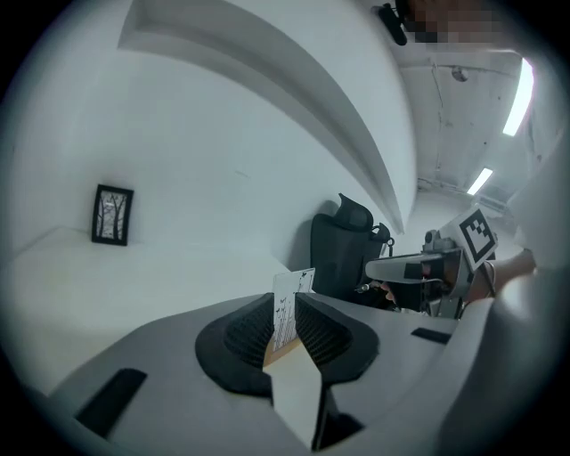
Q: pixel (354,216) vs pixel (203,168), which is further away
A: Pixel (354,216), I'd say.
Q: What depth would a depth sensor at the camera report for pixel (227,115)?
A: Estimated at 32.5 centimetres.
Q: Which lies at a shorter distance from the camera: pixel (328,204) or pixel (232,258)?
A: Pixel (232,258) sits closer.
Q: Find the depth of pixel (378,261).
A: Roughly 16.4 centimetres.
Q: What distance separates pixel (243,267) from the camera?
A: Roughly 44.5 centimetres from the viewpoint.
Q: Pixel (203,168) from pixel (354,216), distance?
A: It's about 75.5 centimetres.
